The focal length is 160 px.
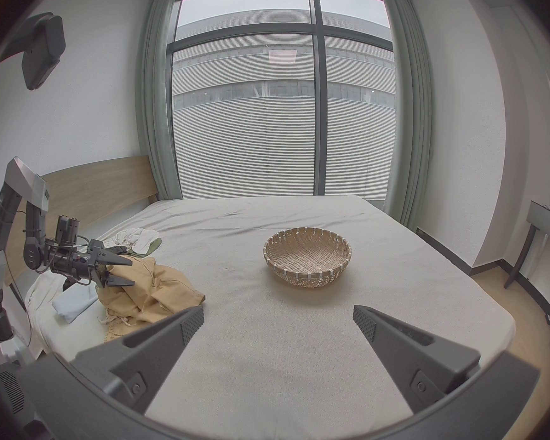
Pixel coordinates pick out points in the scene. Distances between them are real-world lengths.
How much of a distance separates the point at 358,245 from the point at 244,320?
51.8 cm

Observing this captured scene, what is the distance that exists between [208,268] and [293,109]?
1.451 metres

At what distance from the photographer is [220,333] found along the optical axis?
0.307 m

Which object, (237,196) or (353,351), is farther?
(237,196)

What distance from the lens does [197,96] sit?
1.244 meters

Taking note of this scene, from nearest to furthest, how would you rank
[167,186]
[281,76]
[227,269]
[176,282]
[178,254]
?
[176,282], [227,269], [178,254], [281,76], [167,186]

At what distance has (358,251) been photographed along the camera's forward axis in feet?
1.897

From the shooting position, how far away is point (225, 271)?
0.516 meters

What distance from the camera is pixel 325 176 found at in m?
1.386

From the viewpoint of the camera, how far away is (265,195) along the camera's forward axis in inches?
61.61

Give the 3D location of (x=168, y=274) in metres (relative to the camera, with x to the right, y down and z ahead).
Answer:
(-0.313, 0.156, 0.410)

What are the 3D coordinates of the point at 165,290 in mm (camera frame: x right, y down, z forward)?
(-278, 175, 345)

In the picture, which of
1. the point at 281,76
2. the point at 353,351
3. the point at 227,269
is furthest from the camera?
the point at 281,76

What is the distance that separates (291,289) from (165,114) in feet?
5.599

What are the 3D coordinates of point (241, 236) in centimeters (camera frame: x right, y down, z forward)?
(-15.6, 7.4, 73.9)

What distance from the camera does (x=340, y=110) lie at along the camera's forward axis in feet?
3.885

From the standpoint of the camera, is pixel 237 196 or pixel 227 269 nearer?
pixel 227 269

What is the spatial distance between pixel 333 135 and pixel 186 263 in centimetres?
140.7

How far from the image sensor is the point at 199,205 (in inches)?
48.89

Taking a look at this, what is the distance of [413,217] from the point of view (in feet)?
4.325

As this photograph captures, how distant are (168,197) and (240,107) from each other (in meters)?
1.097

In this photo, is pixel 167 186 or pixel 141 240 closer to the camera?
pixel 141 240

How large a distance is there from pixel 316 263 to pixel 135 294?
1.779ft
